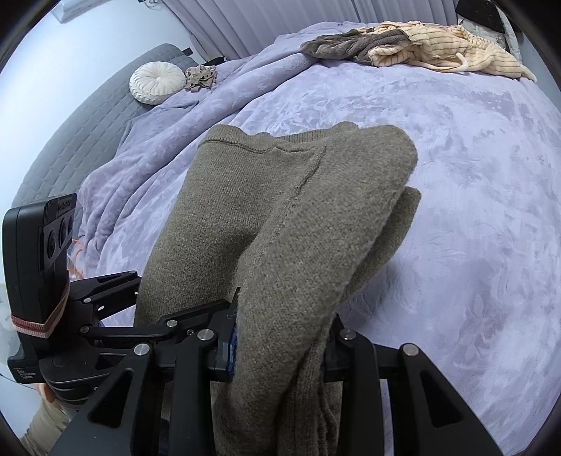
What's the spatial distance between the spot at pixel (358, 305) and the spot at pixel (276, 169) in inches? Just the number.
5.7
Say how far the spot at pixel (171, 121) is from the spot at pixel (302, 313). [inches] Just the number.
42.6
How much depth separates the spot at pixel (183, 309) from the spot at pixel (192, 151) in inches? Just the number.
14.9
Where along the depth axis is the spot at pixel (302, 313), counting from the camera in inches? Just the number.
2.8
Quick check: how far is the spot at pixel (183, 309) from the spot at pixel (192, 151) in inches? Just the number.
19.6
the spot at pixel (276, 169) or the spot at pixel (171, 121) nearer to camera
spot at pixel (276, 169)
